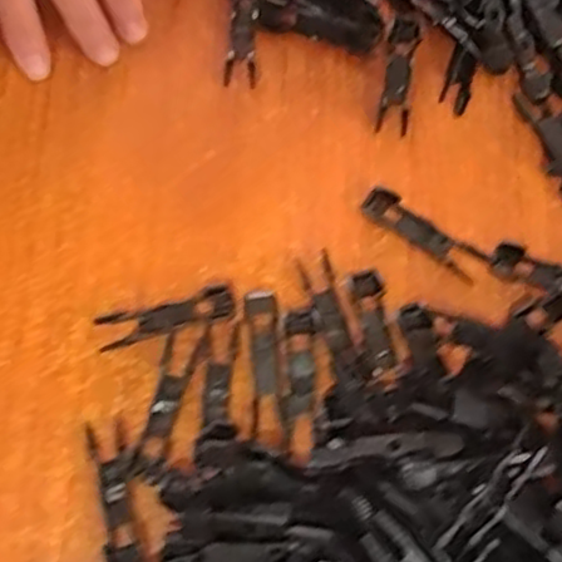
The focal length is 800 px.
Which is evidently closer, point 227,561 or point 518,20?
point 227,561

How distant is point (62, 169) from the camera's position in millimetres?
339

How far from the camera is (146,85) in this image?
34.8cm

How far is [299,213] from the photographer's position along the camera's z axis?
0.34 meters

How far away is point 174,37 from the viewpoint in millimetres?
351

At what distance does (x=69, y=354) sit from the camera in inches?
12.78

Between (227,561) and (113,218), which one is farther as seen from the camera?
(113,218)

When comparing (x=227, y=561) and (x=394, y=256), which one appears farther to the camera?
(x=394, y=256)

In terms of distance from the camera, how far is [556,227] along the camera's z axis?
1.108 feet

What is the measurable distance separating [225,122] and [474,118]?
11.0 centimetres

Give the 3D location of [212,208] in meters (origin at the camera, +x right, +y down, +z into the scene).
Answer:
(-0.029, -0.031, 0.337)

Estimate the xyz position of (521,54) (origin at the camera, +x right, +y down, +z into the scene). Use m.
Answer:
(0.105, -0.099, 0.338)

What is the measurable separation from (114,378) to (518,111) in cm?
20.6

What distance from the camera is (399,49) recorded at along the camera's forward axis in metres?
0.35

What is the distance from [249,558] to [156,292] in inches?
4.17

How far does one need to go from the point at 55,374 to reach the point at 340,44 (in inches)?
7.19

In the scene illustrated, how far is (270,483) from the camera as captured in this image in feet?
0.97

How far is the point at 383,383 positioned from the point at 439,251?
60 mm

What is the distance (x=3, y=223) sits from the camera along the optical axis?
13.14 inches

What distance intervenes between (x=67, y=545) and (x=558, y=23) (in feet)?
0.95

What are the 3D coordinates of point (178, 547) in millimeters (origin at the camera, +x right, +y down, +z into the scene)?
(-37, 95, 302)
